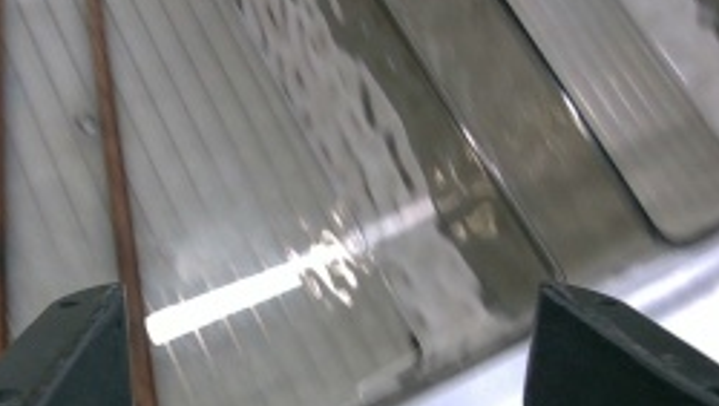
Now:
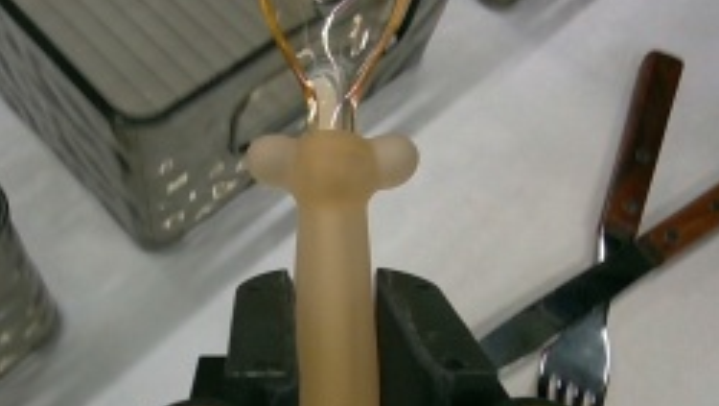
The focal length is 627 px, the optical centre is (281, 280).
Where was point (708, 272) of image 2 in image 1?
out of view
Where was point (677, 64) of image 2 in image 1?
out of view
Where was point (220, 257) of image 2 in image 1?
hidden
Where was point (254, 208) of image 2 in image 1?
hidden
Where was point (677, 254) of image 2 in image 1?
out of view
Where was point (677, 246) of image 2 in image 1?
out of view
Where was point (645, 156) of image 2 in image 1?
out of view
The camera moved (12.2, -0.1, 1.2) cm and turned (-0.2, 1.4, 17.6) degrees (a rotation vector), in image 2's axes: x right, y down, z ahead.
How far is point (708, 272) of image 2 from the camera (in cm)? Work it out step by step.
In image 1: out of view, so can't triangulate
Depth ≈ 24.3 cm
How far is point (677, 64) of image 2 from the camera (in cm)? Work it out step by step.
In image 1: out of view, so can't triangulate
Depth ≈ 27.1 cm
